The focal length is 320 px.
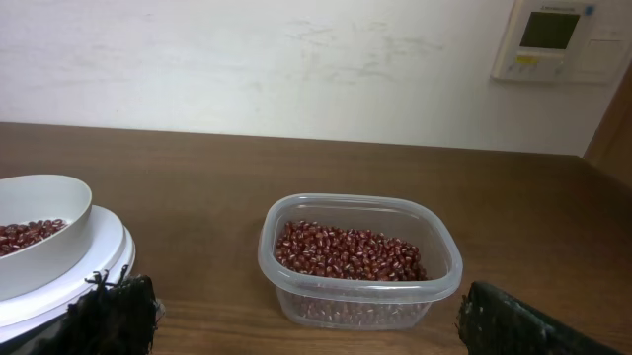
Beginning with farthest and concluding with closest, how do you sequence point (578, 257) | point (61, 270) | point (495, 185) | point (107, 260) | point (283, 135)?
1. point (283, 135)
2. point (495, 185)
3. point (578, 257)
4. point (107, 260)
5. point (61, 270)

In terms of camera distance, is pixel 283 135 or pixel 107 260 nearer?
pixel 107 260

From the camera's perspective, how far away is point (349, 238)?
30.8 cm

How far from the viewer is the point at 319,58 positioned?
0.56 meters

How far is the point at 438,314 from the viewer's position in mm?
294

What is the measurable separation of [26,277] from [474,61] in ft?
2.15

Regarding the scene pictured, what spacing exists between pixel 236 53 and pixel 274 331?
45.5 centimetres

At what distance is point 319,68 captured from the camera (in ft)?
1.85

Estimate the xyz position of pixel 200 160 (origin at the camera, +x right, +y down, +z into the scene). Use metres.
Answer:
(-0.184, -0.028, 0.524)

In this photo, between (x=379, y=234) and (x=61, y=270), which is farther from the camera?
(x=379, y=234)

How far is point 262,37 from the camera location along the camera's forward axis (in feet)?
1.77

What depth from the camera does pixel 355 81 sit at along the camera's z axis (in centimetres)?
57.7

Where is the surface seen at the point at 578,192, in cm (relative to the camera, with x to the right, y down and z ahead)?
(43.1, 2.5, 51.7)

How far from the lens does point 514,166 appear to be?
0.59 meters

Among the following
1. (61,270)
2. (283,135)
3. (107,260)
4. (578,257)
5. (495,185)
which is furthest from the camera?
(283,135)

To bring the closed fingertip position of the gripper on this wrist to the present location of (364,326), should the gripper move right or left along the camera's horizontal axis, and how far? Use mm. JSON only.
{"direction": "right", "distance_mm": 43}

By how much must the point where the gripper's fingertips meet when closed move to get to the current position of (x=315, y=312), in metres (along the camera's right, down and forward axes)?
(0.002, 0.073, 0.159)

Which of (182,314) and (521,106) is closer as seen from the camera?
(182,314)

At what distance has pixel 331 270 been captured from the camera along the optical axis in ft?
0.89

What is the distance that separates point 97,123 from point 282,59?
0.38 m

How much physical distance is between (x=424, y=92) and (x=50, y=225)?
0.57m

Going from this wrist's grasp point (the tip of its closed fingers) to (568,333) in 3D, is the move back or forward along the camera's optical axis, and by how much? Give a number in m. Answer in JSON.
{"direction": "back", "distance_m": 0.033}

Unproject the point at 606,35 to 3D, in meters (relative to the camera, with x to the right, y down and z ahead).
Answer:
(0.494, -0.240, 0.537)

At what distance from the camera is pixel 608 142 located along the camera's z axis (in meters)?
0.60

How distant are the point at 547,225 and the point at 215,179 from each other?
1.535 ft

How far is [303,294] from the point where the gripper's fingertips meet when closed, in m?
0.14

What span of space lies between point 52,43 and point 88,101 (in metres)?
0.10
